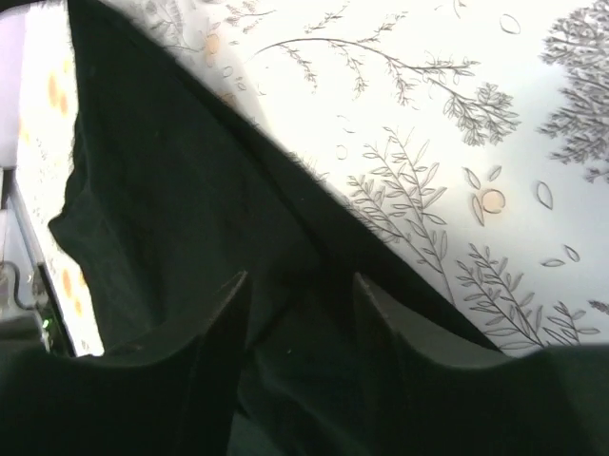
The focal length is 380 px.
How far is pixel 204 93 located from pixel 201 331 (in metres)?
0.160

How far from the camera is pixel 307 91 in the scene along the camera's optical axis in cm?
16.2

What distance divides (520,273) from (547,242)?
0.012 metres

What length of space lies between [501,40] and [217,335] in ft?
0.383

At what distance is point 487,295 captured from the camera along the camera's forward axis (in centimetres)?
12.0

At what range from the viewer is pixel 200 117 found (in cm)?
20.5

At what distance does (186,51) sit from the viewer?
22.2cm

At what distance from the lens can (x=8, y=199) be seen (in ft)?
2.077

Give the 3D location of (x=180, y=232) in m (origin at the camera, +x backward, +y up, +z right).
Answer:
(-0.230, 0.000, -0.077)

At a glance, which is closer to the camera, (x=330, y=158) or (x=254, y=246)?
(x=330, y=158)

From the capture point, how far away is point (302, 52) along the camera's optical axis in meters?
0.162

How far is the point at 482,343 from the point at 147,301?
0.215 metres

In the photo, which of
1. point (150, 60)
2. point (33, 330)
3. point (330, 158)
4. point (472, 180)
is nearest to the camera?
point (472, 180)

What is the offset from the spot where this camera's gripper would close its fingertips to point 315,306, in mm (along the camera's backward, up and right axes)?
(-18, -14, 6)

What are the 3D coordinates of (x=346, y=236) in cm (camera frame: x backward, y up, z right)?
(-15.3, -0.2, 1.7)

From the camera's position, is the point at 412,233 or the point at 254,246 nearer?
the point at 412,233

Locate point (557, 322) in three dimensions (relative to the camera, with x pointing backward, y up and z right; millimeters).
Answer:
(-107, -26, 73)

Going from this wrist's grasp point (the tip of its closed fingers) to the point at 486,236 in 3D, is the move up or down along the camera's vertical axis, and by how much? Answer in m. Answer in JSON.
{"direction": "up", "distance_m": 0.018}

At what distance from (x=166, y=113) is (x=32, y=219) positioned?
0.444m

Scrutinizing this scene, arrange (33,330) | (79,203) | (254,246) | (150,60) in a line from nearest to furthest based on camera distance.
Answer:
(254,246) < (150,60) < (79,203) < (33,330)

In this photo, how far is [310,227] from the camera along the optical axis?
0.166 m

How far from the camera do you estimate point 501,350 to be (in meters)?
0.118

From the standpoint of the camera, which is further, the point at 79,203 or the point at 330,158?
the point at 79,203

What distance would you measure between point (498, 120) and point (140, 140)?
215mm

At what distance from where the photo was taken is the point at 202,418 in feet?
0.269

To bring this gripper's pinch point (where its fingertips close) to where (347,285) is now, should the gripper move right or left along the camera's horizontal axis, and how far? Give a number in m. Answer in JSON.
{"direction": "right", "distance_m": 0.019}

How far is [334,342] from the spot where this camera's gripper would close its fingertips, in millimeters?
35
